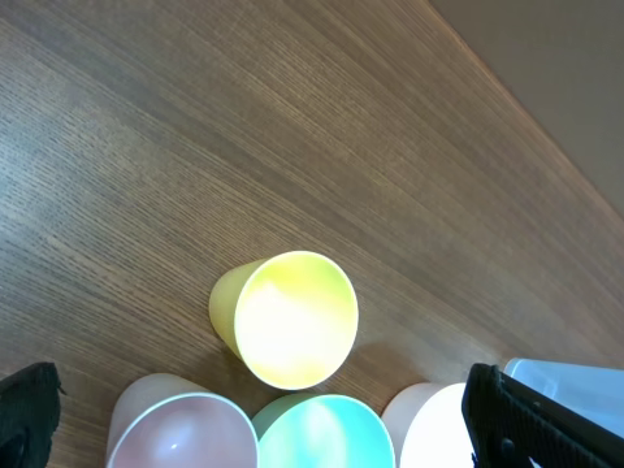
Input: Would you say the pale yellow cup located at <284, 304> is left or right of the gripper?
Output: right
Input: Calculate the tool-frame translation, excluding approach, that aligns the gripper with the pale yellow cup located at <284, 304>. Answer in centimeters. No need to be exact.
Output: right: 2 cm, down: 11 cm
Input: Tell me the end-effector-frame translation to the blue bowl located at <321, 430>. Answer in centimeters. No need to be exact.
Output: right: 5 cm, down: 21 cm, forward: 15 cm
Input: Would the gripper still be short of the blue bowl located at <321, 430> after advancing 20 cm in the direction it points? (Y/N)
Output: N
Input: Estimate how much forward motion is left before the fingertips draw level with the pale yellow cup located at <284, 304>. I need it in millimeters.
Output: 180 mm
